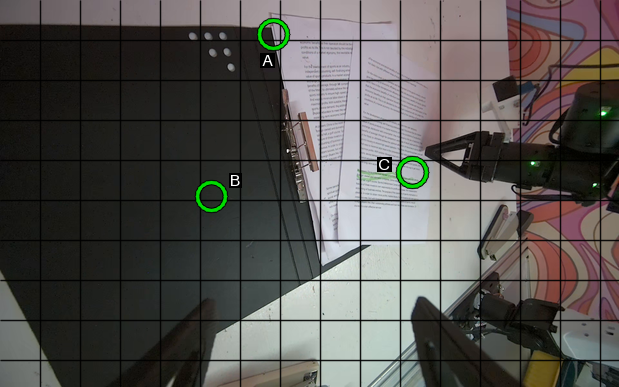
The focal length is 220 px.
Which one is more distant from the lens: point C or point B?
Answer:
point C
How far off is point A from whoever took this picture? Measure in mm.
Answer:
263
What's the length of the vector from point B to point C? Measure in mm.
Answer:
338
